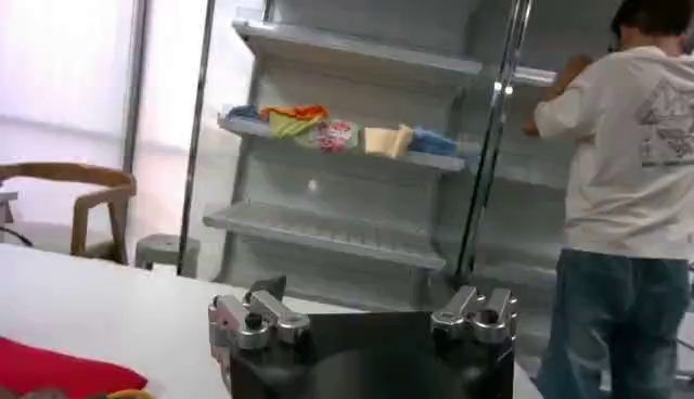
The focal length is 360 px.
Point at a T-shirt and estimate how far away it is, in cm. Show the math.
Pixel: (622, 110)
Endpoints: (614, 53), (614, 254)
Span in the image = 254 - 53 = 201 px
Real span ≈ 56.7 cm
Depth = focal length * real span / span in the image = 360 * 56.7 / 201 = 101.6 cm
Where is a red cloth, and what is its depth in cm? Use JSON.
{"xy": [35, 369], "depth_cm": 32.5}
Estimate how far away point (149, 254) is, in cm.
158.9
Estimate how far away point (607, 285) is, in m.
1.037
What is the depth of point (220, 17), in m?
1.182
